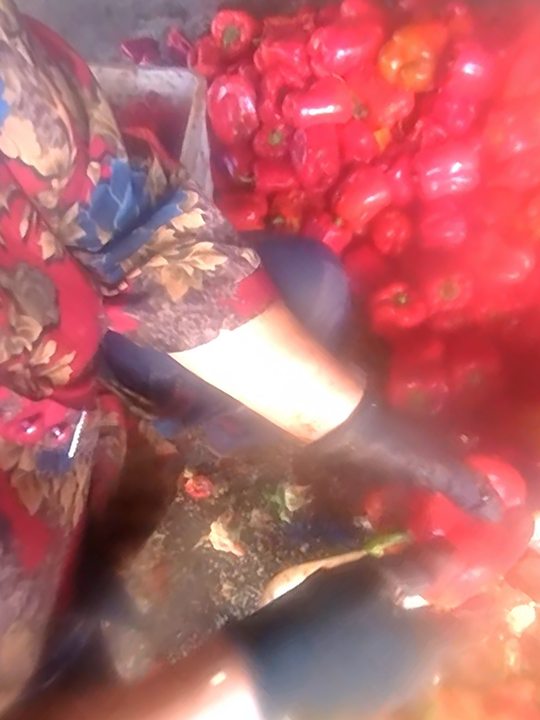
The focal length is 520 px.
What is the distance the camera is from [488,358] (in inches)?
28.92

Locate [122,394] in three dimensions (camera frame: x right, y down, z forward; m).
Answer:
(-0.107, 0.025, 0.375)

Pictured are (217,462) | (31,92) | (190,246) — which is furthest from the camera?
(217,462)

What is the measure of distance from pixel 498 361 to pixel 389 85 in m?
0.494

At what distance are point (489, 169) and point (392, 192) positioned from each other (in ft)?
0.496

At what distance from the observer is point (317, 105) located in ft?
2.855

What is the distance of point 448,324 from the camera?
31.95 inches

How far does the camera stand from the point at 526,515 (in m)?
0.394

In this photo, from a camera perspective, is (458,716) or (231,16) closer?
(458,716)

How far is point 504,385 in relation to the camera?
708 mm

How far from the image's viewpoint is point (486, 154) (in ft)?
2.635

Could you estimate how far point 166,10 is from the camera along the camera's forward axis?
1.427 metres

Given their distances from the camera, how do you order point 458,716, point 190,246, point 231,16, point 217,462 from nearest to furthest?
1. point 190,246
2. point 458,716
3. point 217,462
4. point 231,16

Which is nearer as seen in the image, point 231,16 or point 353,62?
point 353,62

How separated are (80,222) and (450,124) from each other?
29.93 inches

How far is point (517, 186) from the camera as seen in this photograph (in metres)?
0.778

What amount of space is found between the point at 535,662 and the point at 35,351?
0.570 m

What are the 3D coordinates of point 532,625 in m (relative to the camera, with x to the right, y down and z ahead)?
(0.278, 0.281, 0.546)

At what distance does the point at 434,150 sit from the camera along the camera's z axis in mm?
829

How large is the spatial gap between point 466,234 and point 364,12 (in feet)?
1.424

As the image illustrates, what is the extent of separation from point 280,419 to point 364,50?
776mm

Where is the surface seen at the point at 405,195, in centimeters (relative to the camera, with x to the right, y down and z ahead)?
(22.5, -27.3, 85.9)

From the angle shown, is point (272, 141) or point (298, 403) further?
point (272, 141)
